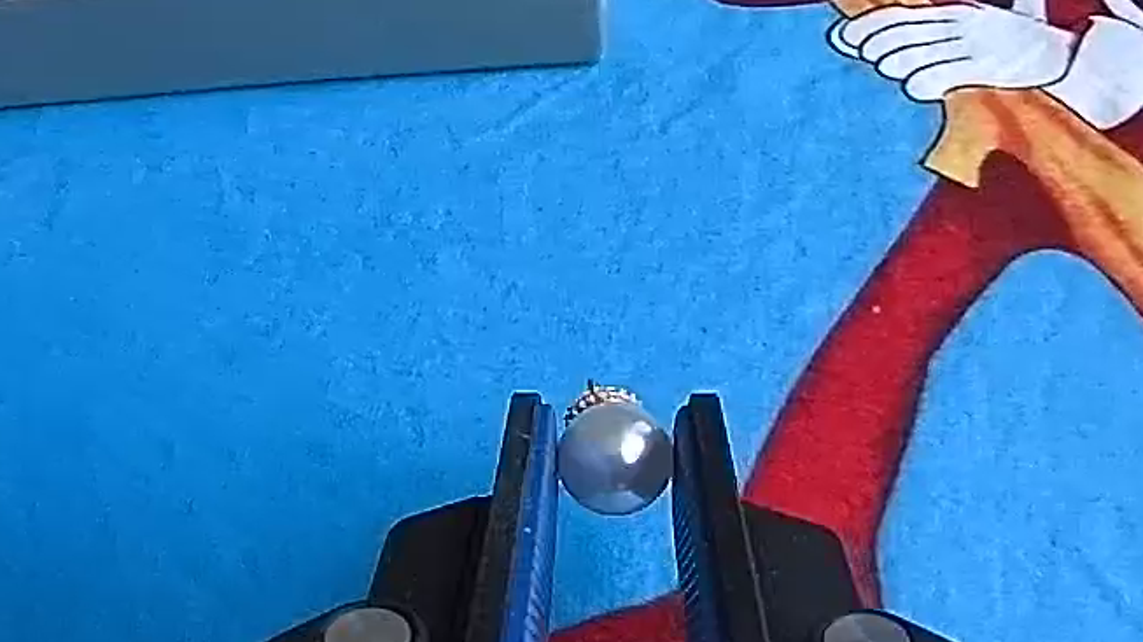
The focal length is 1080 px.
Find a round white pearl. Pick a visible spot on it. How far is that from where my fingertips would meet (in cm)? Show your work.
Where the fingertips would meet: pixel (617, 467), depth ≈ 12.9 cm
Round white pearl: pixel (615, 453), depth ≈ 11.9 cm
Ahead = object depth − fingertip depth = 11.9 − 12.9 = -1.0 cm
Right of the fingertips ≈ 0.0 cm
Down from the fingertips ≈ -0.5 cm
Straight-line distance = √(ahead² + right² + down²) = √((-1.0)² + 0.0² + (-0.5)²) = 1.1 cm
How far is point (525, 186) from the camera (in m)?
0.197
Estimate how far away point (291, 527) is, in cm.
14.9
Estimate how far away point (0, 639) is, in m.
0.133
